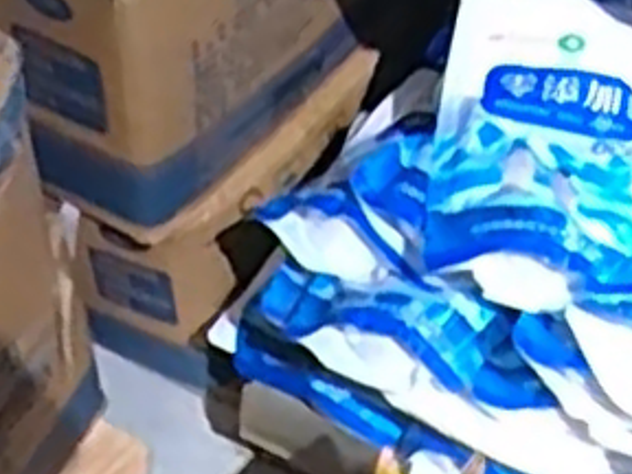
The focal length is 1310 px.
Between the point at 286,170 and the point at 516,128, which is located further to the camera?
the point at 286,170

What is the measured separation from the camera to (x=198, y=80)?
2.292 feet

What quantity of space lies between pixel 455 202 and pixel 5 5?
273mm

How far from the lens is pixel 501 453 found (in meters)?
0.66

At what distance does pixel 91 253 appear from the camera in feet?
2.69

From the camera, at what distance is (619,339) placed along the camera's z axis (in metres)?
0.57

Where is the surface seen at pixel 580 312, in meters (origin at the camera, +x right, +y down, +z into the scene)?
(0.116, 0.033, 0.570)

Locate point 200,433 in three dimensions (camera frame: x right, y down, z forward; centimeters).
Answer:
(-7.7, 13.2, 88.1)

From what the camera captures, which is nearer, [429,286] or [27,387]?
[429,286]

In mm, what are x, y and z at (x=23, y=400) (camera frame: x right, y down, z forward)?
(-167, 94, 757)

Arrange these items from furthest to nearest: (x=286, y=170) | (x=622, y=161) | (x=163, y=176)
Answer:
(x=286, y=170)
(x=163, y=176)
(x=622, y=161)

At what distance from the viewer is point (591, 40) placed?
2.129ft

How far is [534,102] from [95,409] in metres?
0.39

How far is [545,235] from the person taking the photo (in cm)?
57.4

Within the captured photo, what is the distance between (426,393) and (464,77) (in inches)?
6.21

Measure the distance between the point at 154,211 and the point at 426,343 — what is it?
0.683ft

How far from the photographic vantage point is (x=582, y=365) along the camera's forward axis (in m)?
0.57

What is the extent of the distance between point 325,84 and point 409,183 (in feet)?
0.69

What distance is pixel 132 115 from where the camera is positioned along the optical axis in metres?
0.69

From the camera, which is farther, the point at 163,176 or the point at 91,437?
the point at 91,437

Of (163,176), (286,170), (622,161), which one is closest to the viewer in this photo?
(622,161)

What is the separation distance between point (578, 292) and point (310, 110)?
0.948 ft

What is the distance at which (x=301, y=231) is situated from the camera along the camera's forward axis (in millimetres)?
663
